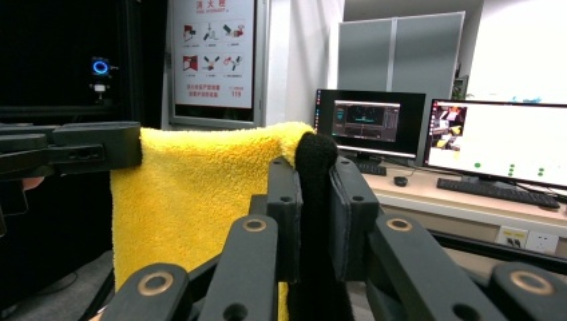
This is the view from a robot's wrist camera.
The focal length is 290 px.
Operator: Is the surface at column 211, row 209 out past 100mm from the camera?
Robot: yep
Operator: What is the direct line distance between the surface at column 495, row 35 and the surface at column 36, row 304, in mm? Just the number.
Robot: 3510
Operator: Looking from the camera, how much further away is the surface at column 147, row 100 than the surface at column 121, row 241, in mm? Just the number.
Robot: 1381
Operator: Depth ordering question: the surface at column 36, row 304 in front of the surface at column 34, row 39 relative to the camera?
Robot: nope
Operator: Find the depth of the surface at column 296, row 245. Report lengths in mm. Just the number.
Robot: 76
Operator: Depth to the surface at column 495, row 35, please. Report lengths in mm. Just the number.
Robot: 2284
Operator: What is the direct line distance between the surface at column 121, row 241 and the surface at column 34, row 39, in mm? Just the number.
Robot: 1418
